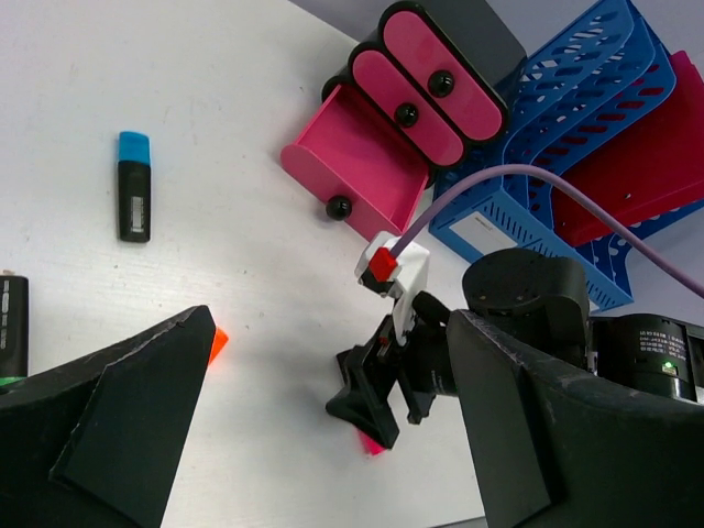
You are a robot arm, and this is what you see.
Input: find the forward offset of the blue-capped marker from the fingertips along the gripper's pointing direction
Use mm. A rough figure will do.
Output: ~237 millimeters
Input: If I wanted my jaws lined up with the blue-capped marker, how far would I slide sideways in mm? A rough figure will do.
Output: left: 184 millimeters
